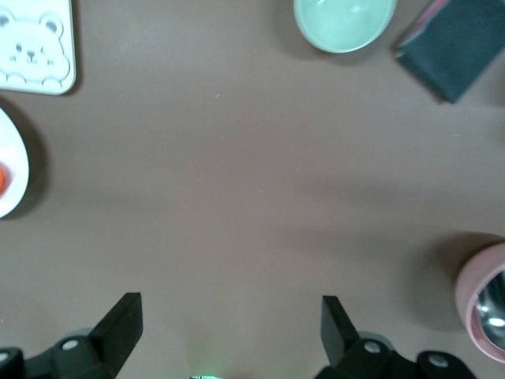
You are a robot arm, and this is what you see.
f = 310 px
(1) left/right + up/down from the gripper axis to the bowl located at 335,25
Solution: right: 4.9 in and up: 10.1 in
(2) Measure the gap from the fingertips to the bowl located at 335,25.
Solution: 15.9 in
